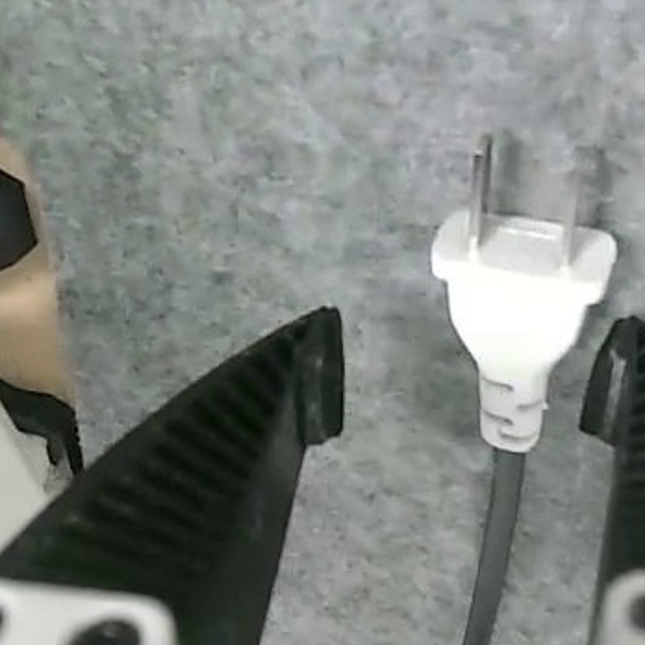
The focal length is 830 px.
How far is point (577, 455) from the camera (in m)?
0.14
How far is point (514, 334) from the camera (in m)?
0.12
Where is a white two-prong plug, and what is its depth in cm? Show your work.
Pixel: (523, 277)
Edges: (433, 265), (579, 332)
Apparent span = sqrt((579 - 433)**2 + (332 - 265)**2) = 161 px
Real span ~ 2.3 cm
Distance from the camera = focal length * real span / apparent span = 830 * 2.3 / 161 = 11.9 cm
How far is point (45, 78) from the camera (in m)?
0.13
